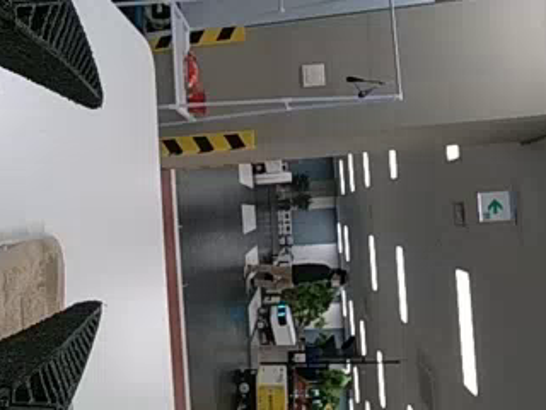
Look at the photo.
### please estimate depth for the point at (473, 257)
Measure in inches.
147.6 in

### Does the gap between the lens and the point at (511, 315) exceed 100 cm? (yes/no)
yes

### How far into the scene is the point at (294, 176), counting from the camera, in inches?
378.7 in

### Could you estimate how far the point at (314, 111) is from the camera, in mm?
2089 mm

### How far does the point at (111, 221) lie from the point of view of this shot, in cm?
43.4 cm

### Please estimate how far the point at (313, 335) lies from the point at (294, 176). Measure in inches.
155.2 in

